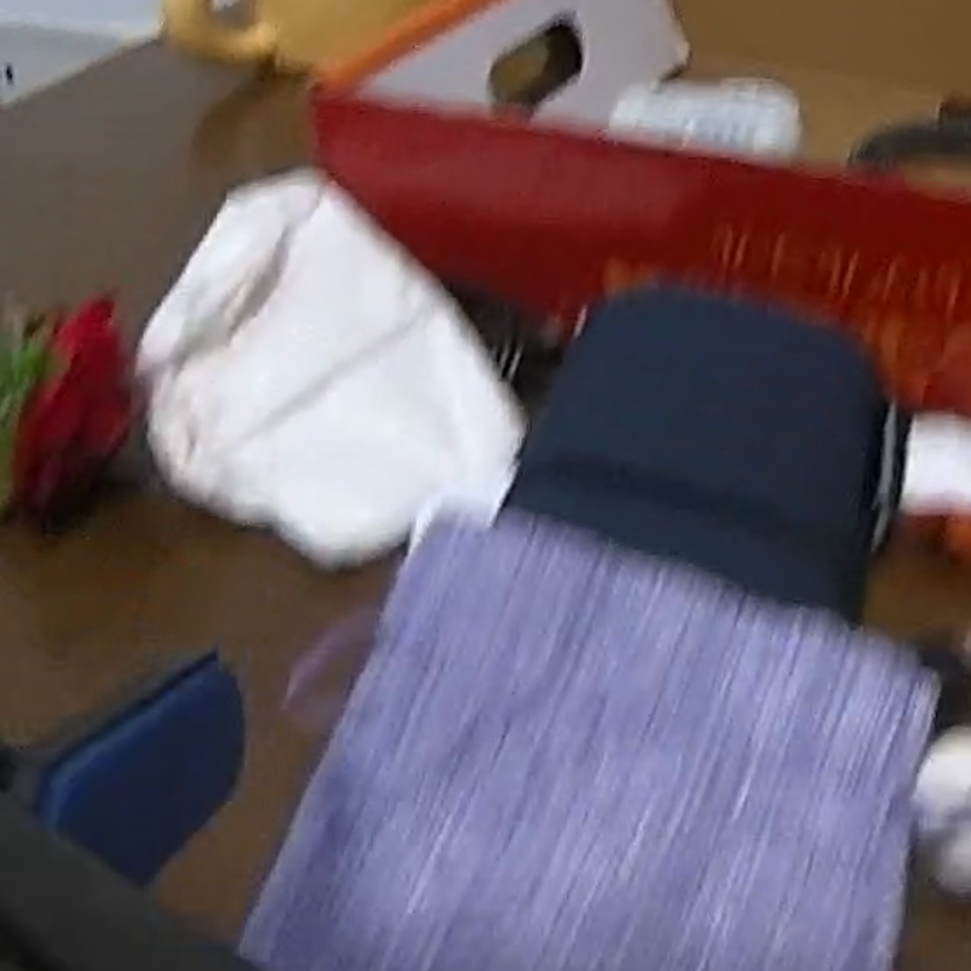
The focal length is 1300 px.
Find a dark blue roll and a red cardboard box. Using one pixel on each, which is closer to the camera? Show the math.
Dark blue roll: at (711, 461), depth ~ 25.4 cm
Red cardboard box: at (947, 303), depth ~ 29.9 cm
Compare the depths: 25.4 < 29.9
Closer to the camera: dark blue roll
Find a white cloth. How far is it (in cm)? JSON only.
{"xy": [317, 373], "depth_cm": 30.6}
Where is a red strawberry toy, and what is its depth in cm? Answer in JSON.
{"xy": [46, 408], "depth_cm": 27.3}
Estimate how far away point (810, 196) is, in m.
0.298
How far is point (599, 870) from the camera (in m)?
0.186
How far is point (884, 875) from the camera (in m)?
0.189
